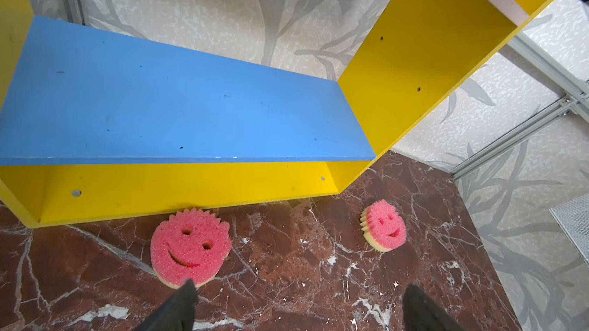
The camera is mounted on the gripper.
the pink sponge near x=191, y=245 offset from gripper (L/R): 146mm to the left
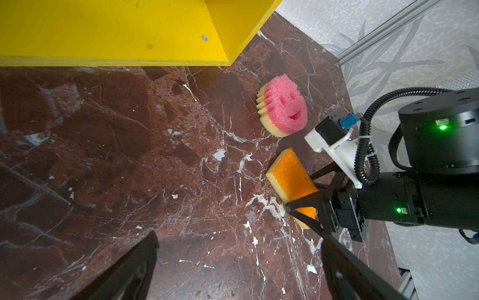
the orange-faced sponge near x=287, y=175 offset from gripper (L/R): 84mm to the right
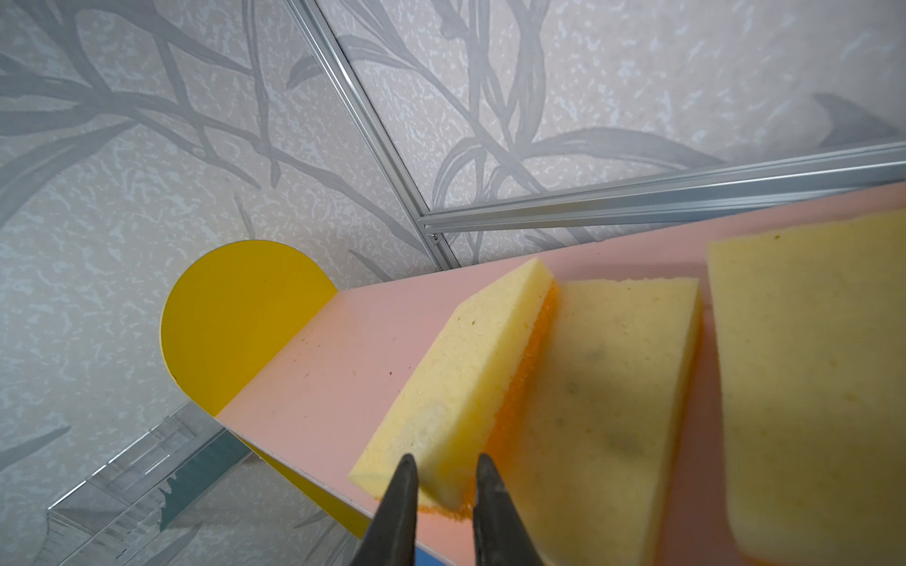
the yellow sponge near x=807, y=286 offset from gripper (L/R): 126mm to the right
